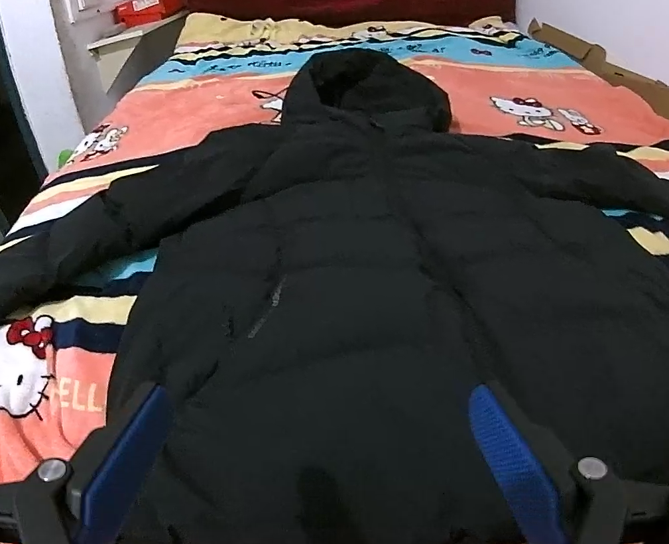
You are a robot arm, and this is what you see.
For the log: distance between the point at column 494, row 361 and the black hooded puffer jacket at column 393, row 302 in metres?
0.080 m

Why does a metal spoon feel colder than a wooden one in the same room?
Metal conducts heat away from your hand faster than wood does.

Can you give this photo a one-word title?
Outerwear

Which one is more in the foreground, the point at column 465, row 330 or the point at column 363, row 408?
the point at column 363, row 408

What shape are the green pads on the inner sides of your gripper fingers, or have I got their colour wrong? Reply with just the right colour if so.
Blue

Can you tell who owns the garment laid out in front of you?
No, the photo can't show that.

